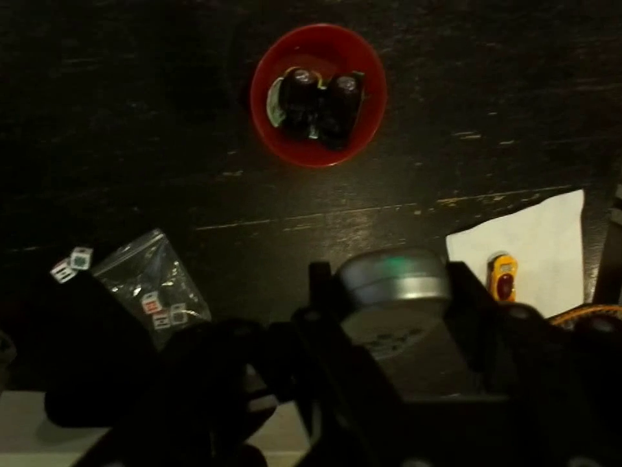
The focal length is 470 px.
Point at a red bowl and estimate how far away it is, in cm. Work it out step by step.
Pixel: (321, 47)
Opposite edges: (296, 162), (341, 27)
Span in the image = sqrt((341 - 296)**2 + (162 - 27)**2) = 142 px
True span ~ 12.0 cm
Depth = focal length * true span / span in the image = 470 * 12.0 / 142 = 39.7 cm
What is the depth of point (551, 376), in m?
0.093
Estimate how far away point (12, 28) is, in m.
0.395
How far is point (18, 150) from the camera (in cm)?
42.9
